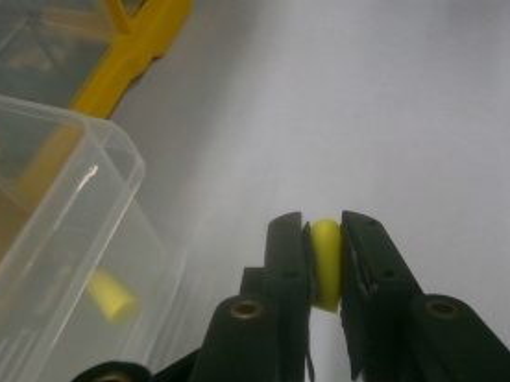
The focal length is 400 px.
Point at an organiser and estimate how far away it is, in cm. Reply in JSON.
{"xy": [28, 257], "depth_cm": 8.3}
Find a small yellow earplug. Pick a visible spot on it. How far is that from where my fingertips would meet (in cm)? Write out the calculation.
Where the fingertips would meet: pixel (319, 244), depth ~ 11.2 cm
Small yellow earplug: pixel (117, 305), depth ~ 14.6 cm
Ahead = object depth - fingertip depth = 14.6 - 11.2 = 3.4 cm
Right of the fingertips ~ -7.1 cm
Down from the fingertips ~ 2.4 cm
Total distance = sqrt(ahead**2 + right**2 + down**2) = sqrt(3.4**2 + (-7.1)**2 + 2.4**2) = 8.2 cm
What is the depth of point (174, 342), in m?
0.176
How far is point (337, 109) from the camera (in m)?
0.239
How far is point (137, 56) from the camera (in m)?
0.236
